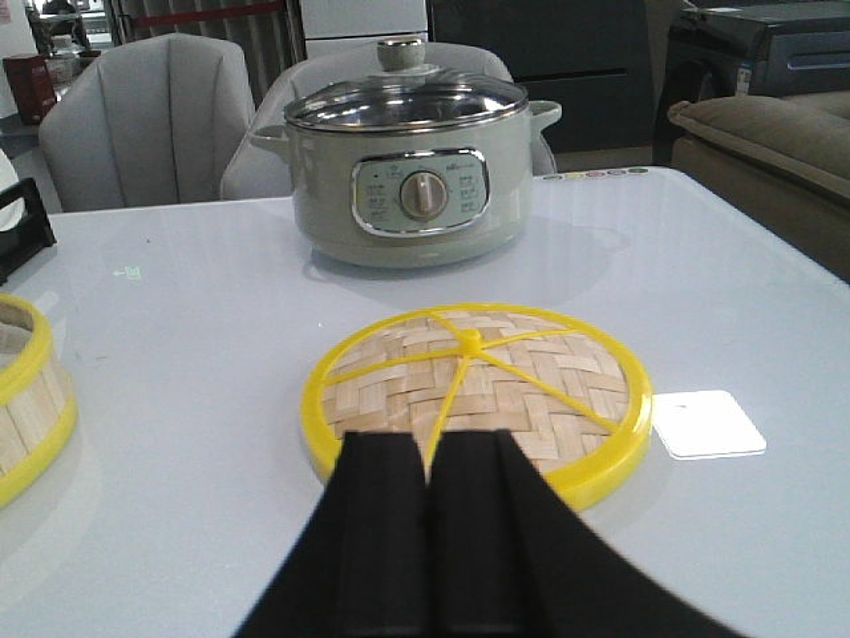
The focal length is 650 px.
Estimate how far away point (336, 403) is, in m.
0.405
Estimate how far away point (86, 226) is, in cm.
81.1
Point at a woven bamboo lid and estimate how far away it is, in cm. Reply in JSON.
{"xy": [533, 372], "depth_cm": 39.9}
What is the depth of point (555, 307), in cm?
54.7
